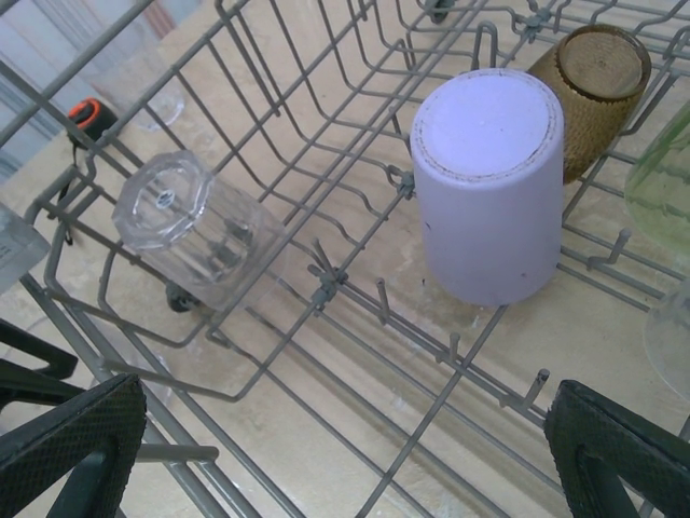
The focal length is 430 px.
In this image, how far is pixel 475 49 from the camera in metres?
0.29

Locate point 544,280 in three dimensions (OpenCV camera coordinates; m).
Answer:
(0.122, 0.014, 0.256)

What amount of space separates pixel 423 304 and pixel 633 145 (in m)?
0.21

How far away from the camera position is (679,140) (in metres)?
0.21

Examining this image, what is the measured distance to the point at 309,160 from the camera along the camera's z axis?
1.369 ft

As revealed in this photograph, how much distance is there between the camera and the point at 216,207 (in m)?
0.25

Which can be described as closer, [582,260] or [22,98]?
[582,260]

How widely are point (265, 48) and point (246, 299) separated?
0.37 metres

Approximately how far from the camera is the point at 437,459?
264mm

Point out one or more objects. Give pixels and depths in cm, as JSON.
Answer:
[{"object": "lavender cup", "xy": [487, 183], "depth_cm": 16.5}]

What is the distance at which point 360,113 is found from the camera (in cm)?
42.8

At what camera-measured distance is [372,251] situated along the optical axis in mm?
353

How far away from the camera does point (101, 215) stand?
46.0 cm

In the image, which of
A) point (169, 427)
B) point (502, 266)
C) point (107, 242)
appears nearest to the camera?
point (169, 427)

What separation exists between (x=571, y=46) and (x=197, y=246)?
0.23m

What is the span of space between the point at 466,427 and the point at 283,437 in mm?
128

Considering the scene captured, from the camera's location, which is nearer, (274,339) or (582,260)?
(582,260)

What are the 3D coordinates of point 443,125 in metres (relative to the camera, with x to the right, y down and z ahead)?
(0.043, -0.055, 0.180)
